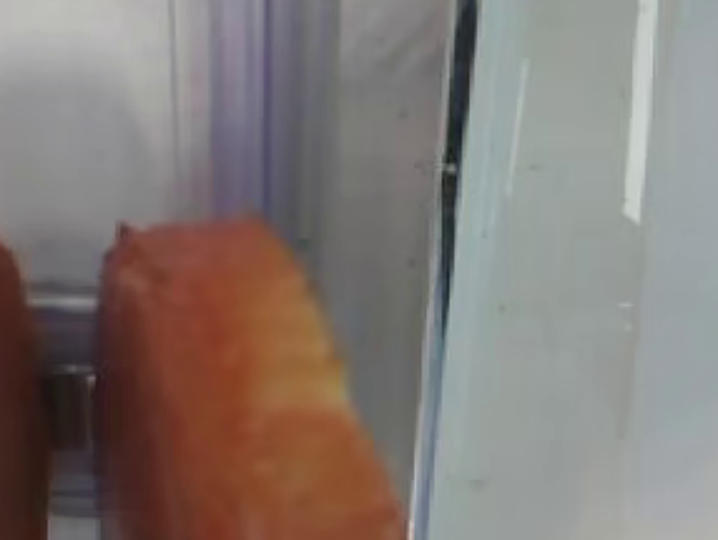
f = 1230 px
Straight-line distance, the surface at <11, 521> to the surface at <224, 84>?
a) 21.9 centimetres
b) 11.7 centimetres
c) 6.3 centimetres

c) 6.3 centimetres

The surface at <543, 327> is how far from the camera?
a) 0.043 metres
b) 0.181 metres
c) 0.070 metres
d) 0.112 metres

b) 0.181 metres

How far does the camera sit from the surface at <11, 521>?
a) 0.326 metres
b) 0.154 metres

b) 0.154 metres

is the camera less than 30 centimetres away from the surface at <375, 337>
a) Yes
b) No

a) Yes

